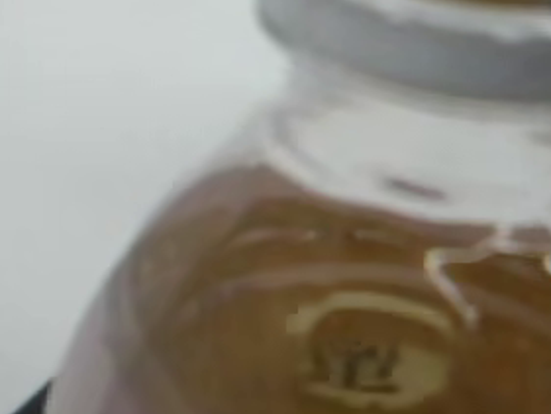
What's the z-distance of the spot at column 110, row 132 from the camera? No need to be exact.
44 centimetres
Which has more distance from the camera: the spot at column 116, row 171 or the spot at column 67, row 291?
The spot at column 116, row 171
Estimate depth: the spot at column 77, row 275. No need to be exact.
35 centimetres
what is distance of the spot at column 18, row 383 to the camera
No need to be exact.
31 centimetres
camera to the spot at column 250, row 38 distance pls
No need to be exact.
54 centimetres
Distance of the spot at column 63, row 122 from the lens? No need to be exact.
44 centimetres
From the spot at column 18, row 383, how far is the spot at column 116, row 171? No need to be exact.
12 centimetres
